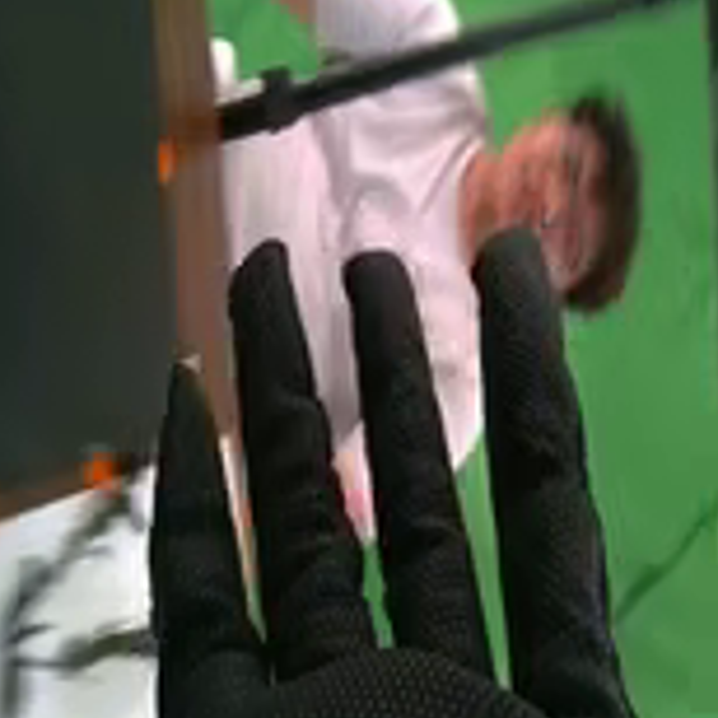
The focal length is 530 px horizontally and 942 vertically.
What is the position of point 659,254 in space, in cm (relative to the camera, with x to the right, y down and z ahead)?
(94.8, -18.7, 160.3)

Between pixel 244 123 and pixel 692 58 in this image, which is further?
pixel 692 58

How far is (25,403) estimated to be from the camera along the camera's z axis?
24.3 centimetres

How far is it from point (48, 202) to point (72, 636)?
0.121 meters

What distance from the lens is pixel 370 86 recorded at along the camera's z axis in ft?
1.865

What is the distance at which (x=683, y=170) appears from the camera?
162.4cm

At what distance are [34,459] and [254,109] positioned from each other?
365 millimetres

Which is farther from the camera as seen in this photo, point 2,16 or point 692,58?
point 692,58

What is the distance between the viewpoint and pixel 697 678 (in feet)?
4.967

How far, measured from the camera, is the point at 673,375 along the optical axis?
1568mm

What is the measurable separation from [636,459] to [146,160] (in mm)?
1564

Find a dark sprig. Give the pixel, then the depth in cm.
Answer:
(16, 664), 22.1 cm

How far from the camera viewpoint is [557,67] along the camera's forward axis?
5.421 feet

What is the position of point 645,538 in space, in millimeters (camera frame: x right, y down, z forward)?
(882, 310, 1542)

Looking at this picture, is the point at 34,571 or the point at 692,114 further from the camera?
the point at 692,114

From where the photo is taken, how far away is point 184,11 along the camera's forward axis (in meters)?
0.494

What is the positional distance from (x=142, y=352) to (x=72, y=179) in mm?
76

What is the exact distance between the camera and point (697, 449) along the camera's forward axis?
1.545m
